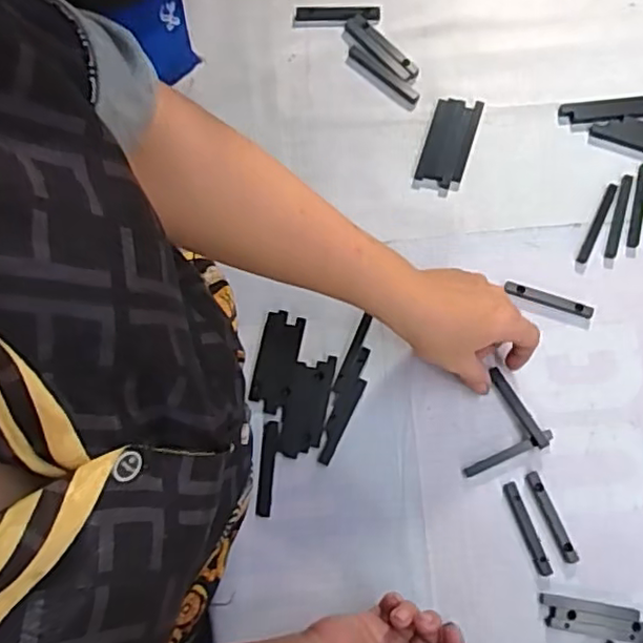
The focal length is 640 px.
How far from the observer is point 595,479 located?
49.8cm

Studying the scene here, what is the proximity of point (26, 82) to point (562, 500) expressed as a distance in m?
0.453

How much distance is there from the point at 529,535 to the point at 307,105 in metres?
0.419

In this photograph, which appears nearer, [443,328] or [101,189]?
[101,189]

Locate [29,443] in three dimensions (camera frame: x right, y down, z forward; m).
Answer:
(-0.103, 0.045, 0.232)

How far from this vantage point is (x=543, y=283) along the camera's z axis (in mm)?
541

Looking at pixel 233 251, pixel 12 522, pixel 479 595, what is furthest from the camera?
pixel 479 595

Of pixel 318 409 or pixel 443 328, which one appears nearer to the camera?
pixel 443 328

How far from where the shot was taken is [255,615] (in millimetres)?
486

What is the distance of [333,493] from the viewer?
1.659ft

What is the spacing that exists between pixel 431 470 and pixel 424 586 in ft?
0.298

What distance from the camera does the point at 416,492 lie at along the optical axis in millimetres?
502

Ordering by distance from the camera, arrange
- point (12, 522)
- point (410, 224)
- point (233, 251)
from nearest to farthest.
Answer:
1. point (12, 522)
2. point (233, 251)
3. point (410, 224)

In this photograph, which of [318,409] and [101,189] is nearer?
[101,189]

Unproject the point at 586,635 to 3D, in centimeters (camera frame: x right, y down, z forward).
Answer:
(20.7, 24.4, 46.1)

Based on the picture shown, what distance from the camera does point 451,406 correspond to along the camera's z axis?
0.519m

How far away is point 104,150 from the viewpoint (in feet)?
0.878

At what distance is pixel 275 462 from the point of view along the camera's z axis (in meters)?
0.515

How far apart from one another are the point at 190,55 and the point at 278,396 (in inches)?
10.97

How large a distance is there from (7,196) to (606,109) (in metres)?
0.523

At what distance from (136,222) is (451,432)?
13.11 inches

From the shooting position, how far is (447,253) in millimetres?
555

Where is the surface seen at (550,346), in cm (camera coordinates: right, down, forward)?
(19.4, 2.4, 52.7)
